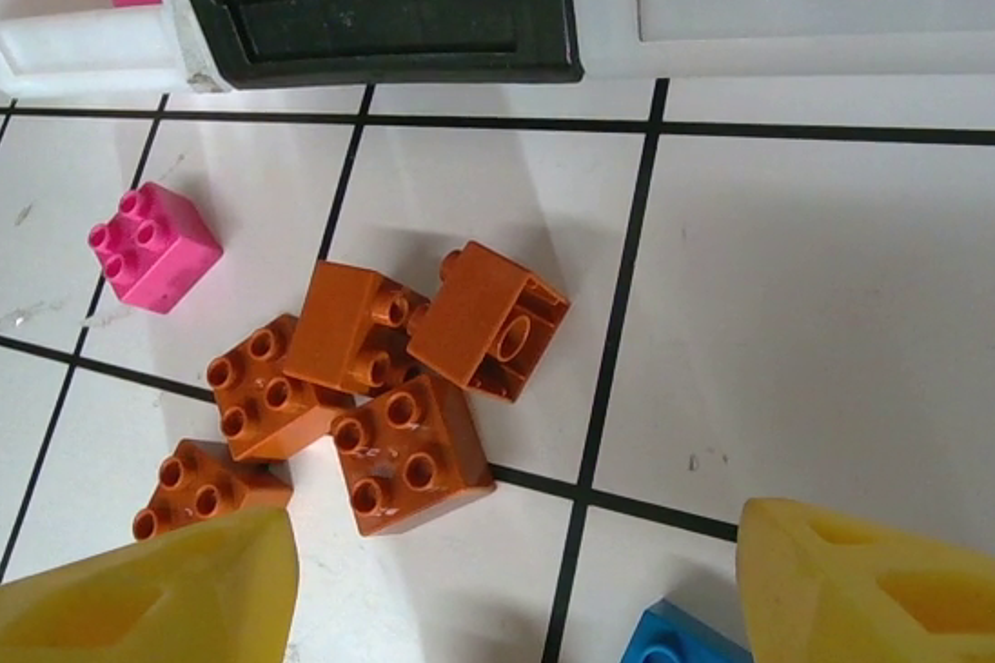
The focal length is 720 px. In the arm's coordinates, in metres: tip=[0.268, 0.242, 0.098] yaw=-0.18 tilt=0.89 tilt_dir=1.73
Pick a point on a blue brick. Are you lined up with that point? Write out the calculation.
Blue brick: pixel (676, 662)
Going straight down, the gripper lands at: (657, 542)
Error right in the picture ~ 0.006 m
Error up in the picture ~ -0.022 m
Picture right, in the arm's axes = (cos(yaw), sin(yaw)) = (cos(-0.18), sin(-0.18)) = (0.984, -0.179)
Picture up, in the arm's axes = (-sin(yaw), cos(yaw)) = (0.179, 0.984)
Move = error right * picture right + error up * picture up = 0.006 * (0.984, -0.179) + (-0.022) * (0.179, 0.984) = (0.002, -0.023) m
Target = tip + move = (0.268, 0.242) + (0.002, -0.023) = (0.270, 0.219) m
Distance to move = sqrt(0.002**2 + (-0.023)**2) = 0.023 m
Lined up (within 0.02 m)? 0.023 >= 0.02, so no
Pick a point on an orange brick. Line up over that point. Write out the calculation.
Orange brick: pixel (411, 451)
Going straight down, the gripper lands at: (657, 542)
Error right in the picture ~ -0.055 m
Error up in the picture ~ 0.024 m
Picture right, in the arm's axes = (cos(yaw), sin(yaw)) = (cos(-0.18), sin(-0.18)) = (0.984, -0.179)
Picture up, in the arm's axes = (-sin(yaw), cos(yaw)) = (0.179, 0.984)
Move = error right * picture right + error up * picture up = -0.055 * (0.984, -0.179) + 0.024 * (0.179, 0.984) = (-0.050, 0.033) m
Target = tip + move = (0.268, 0.242) + (-0.050, 0.033) = (0.218, 0.275) m
Distance to move = sqrt((-0.050)**2 + 0.033**2) = 0.060 m
Lined up before the move (within 0.02 m)? 0.060 >= 0.02, so no
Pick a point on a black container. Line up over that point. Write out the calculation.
Black container: pixel (431, 8)
Going straight down, the gripper lands at: (657, 542)
Error right in the picture ~ -0.036 m
Error up in the picture ~ 0.133 m
Picture right, in the arm's axes = (cos(yaw), sin(yaw)) = (cos(-0.18), sin(-0.18)) = (0.984, -0.179)
Picture up, in the arm's axes = (-sin(yaw), cos(yaw)) = (0.179, 0.984)
Move = error right * picture right + error up * picture up = -0.036 * (0.984, -0.179) + 0.133 * (0.179, 0.984) = (-0.012, 0.137) m
Target = tip + move = (0.268, 0.242) + (-0.012, 0.137) = (0.256, 0.379) m
Distance to move = sqrt((-0.012)**2 + 0.137**2) = 0.138 m
Lined up before the move (within 0.02 m)? 0.138 >= 0.02, so no
